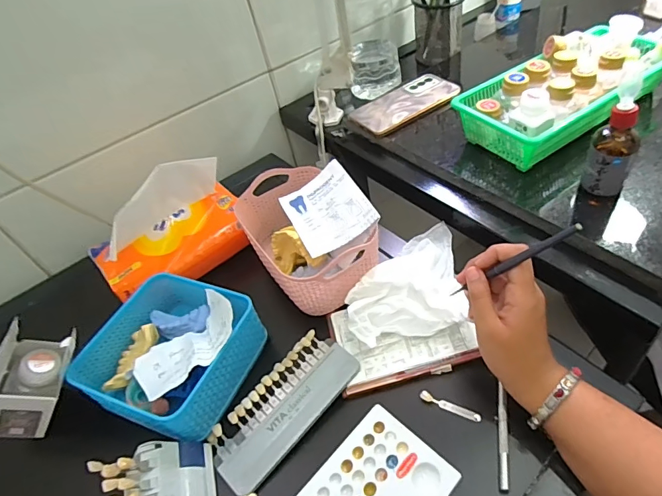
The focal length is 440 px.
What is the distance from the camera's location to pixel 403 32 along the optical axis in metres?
0.783

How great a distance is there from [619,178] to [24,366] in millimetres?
585

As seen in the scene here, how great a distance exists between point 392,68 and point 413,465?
0.554 metres

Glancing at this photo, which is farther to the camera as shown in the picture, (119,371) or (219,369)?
(119,371)

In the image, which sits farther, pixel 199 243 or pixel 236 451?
pixel 199 243

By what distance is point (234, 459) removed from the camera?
395 millimetres

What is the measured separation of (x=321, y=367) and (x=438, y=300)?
0.132 m

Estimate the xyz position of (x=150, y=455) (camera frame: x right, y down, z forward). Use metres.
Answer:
(-0.143, 0.167, 0.374)

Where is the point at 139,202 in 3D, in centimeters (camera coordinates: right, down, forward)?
(-20.1, -4.8, 49.2)

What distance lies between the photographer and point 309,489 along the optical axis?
362 millimetres

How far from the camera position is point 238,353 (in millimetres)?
430

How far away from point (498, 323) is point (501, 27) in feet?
2.193

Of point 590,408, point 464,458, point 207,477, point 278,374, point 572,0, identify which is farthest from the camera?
point 572,0

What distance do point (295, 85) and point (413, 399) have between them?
54.0cm

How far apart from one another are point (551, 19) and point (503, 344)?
1.075m

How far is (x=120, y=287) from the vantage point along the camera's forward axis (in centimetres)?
50.1

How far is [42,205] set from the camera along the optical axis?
23.33 inches

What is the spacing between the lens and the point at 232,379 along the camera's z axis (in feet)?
1.415

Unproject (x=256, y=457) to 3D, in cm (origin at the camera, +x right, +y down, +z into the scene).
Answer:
(-6.2, 18.1, 39.0)

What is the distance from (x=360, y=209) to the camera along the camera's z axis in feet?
1.501

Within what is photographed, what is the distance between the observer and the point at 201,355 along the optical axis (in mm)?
413

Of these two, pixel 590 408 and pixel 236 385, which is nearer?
pixel 590 408

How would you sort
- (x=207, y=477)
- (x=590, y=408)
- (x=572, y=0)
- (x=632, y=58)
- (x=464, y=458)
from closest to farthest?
(x=590, y=408) < (x=464, y=458) < (x=207, y=477) < (x=632, y=58) < (x=572, y=0)
